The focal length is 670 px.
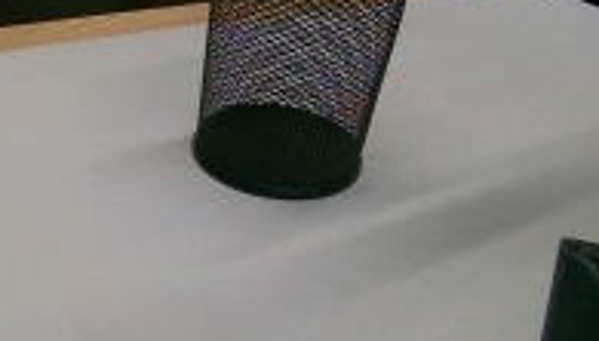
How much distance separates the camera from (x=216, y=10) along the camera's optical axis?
28.9cm

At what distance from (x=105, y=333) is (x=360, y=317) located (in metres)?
0.092

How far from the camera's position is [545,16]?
60.6 cm

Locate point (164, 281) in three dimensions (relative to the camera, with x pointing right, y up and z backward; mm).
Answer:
(-50, -41, -244)

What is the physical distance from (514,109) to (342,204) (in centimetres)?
16.9

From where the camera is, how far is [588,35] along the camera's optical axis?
57.6 cm

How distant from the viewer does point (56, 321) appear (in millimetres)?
216

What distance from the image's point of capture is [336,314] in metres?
0.245

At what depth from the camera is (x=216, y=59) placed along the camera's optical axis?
29.5cm

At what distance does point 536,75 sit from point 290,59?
263 millimetres

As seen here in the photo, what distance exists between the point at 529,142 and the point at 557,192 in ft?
0.165

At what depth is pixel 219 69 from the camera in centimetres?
29.3

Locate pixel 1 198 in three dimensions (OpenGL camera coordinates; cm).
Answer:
(-12.7, -1.1, -26.9)

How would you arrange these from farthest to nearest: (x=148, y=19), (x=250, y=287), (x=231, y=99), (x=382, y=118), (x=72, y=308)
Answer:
(x=148, y=19) → (x=382, y=118) → (x=231, y=99) → (x=250, y=287) → (x=72, y=308)

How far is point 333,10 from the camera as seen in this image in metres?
0.268

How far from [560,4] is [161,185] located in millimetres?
475

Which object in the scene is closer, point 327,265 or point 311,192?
point 327,265

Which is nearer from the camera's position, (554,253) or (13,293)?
(13,293)

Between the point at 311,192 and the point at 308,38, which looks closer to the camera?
the point at 308,38

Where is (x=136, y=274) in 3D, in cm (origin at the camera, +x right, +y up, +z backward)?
(-6.1, -3.9, -24.3)

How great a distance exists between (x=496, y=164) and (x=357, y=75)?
0.374ft

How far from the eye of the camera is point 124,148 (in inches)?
12.63

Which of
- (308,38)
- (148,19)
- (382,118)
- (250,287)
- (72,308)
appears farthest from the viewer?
(148,19)
